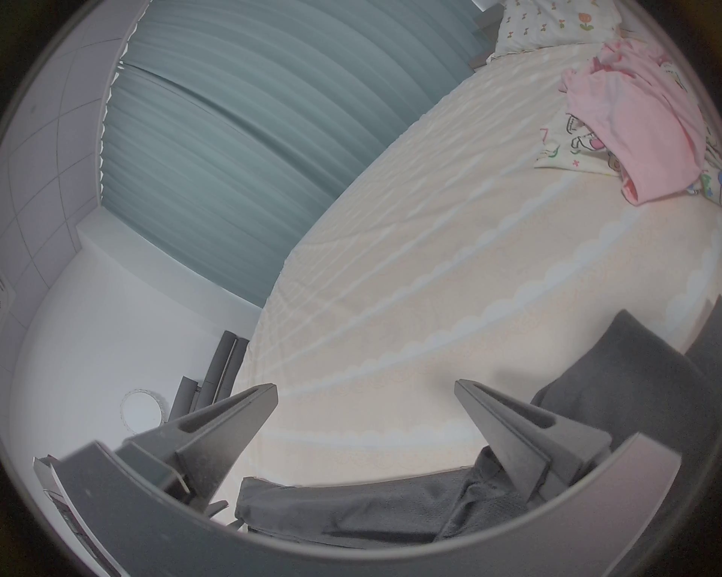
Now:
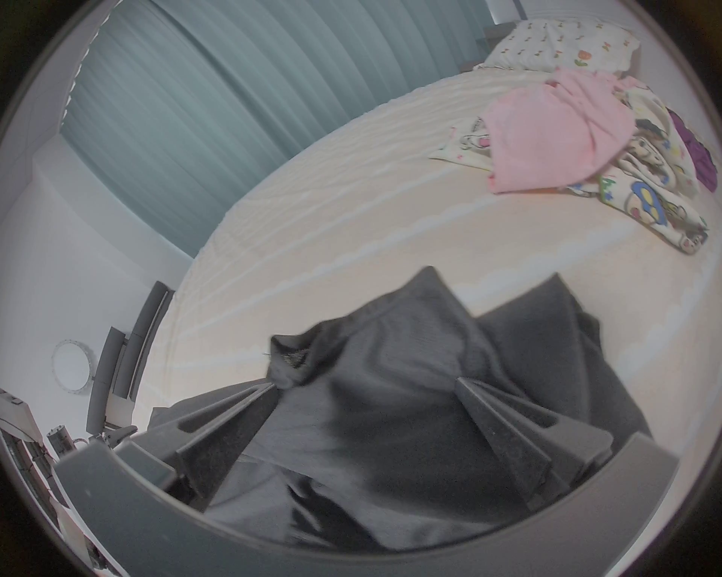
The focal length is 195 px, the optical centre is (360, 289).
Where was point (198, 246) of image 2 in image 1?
[264, 296]
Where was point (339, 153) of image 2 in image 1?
[401, 179]
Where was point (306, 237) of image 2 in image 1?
[421, 282]
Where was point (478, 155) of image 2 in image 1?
[593, 159]
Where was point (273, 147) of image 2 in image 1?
[316, 190]
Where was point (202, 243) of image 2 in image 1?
[267, 292]
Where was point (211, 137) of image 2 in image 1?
[255, 192]
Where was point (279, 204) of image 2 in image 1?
[353, 245]
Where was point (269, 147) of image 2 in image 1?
[312, 190]
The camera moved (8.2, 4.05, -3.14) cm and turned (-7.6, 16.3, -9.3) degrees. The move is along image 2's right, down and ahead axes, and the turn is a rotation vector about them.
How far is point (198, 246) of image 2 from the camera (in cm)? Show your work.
In image 1: (264, 296)
Lens distortion: too large to triangulate
Depth by eye ≈ 174.0 cm
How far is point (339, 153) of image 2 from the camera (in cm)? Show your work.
In image 1: (401, 179)
Lens distortion: too large to triangulate
Depth by eye ≈ 44.0 cm
